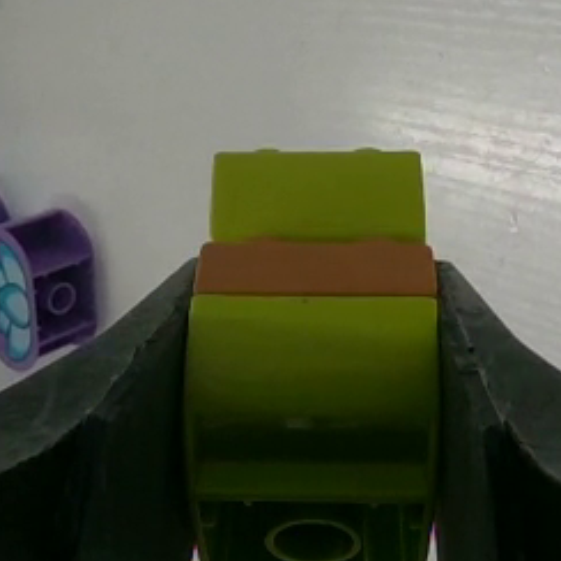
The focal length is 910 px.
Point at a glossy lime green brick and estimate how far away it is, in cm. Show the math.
Position in the image: (297, 196)
Edges: (213, 194), (422, 196)
Apparent size = √((422 - 213)² + (196 - 194)²) = 209 px
Actual size ≈ 3.1 cm
Distance from the camera = focal length · actual size / apparent size = 910 · 3.1 / 209 = 13.5 cm
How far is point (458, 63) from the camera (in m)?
0.261
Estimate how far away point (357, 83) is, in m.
0.283
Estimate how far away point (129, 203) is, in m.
0.359
